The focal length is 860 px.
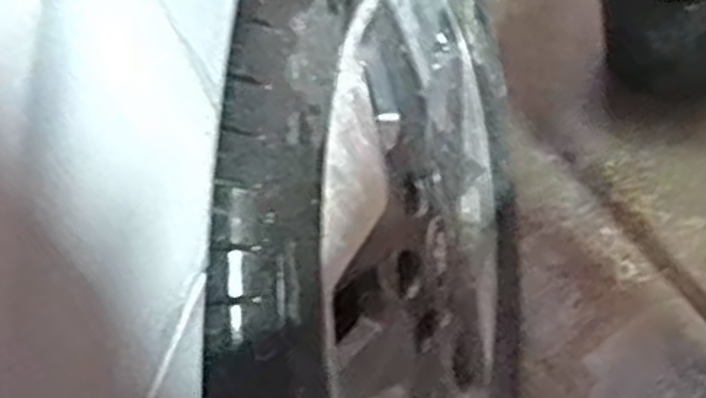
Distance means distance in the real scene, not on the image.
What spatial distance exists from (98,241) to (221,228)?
152 millimetres

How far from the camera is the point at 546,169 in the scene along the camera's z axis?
126.5 centimetres

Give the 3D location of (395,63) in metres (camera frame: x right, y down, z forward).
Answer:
(0.036, -0.109, 0.692)

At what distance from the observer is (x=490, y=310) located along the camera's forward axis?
95.0 centimetres

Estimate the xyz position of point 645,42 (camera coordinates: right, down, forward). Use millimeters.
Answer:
(443, -238, 1240)

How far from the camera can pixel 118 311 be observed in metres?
0.297

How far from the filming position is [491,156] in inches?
38.59

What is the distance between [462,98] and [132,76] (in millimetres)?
595

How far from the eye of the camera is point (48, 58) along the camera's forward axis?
273 millimetres

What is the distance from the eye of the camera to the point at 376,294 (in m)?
0.649

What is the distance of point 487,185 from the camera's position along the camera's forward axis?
0.972 metres

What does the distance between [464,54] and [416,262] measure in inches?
10.70

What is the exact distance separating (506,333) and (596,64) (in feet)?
1.996

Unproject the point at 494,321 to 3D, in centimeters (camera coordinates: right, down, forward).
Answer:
(16.1, 14.0, 96.4)

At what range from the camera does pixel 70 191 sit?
28.0cm

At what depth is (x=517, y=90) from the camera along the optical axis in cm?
142.7

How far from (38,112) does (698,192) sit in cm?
105.5

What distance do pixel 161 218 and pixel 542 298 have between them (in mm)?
852
